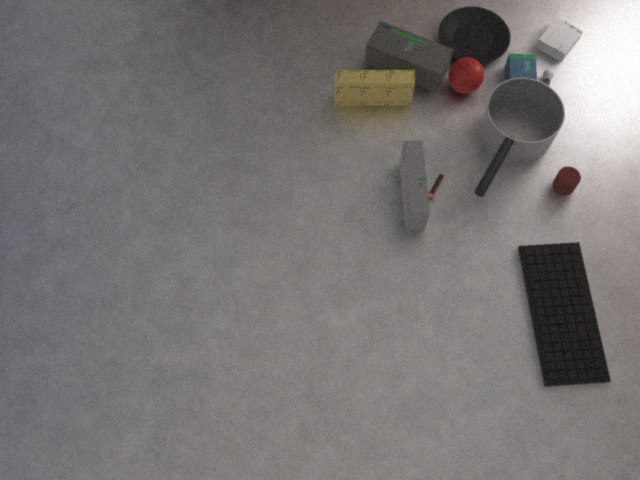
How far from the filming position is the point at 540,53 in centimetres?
181.3

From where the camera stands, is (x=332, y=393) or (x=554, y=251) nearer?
(x=332, y=393)

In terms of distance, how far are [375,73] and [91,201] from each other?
0.69 m

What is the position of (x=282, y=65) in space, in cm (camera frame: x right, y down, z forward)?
(-9.0, -42.0, 179.8)

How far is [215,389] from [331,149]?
0.60 meters

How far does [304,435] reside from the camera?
4.724 ft

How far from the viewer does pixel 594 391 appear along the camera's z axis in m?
1.48

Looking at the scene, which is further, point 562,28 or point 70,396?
point 562,28

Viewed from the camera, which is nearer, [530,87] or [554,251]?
[554,251]

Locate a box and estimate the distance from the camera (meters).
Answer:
[559,39], 1.793 meters

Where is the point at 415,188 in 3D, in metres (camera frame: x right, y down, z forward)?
(0.198, -0.107, 1.551)

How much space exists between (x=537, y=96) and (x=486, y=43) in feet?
0.70

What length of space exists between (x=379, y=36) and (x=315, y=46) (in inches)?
6.65

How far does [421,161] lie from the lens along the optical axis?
157.8 cm

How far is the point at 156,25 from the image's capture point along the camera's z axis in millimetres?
1848

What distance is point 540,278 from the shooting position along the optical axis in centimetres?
155.5

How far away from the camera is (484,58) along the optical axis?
1792mm

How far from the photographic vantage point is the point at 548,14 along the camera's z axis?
186.2 centimetres
